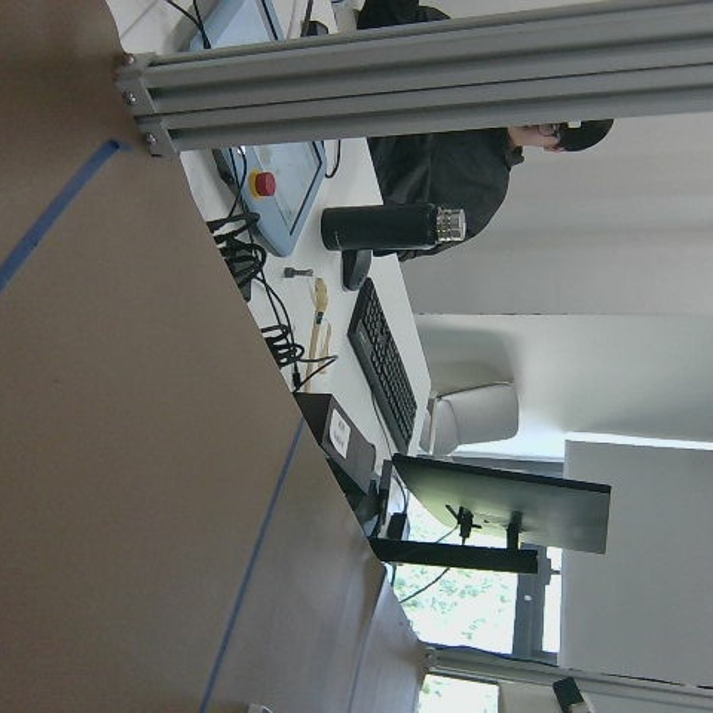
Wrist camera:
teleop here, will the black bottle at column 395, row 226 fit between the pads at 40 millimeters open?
no
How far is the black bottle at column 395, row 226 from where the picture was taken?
Roughly 107.9 centimeters.
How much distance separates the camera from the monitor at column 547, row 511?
It's about 108.4 centimeters away.
